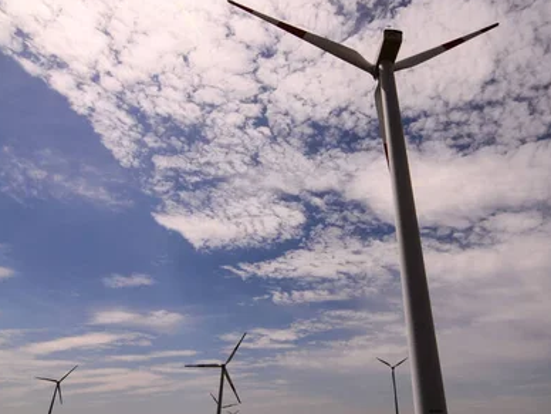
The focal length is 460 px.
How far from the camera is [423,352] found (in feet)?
128

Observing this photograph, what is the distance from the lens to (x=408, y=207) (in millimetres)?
44874

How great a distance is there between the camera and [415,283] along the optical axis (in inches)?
1642

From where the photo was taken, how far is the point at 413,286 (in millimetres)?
41668

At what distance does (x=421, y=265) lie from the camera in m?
42.4

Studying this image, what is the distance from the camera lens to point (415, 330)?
40002 mm

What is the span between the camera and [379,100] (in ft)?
184

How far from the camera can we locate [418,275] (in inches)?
1654
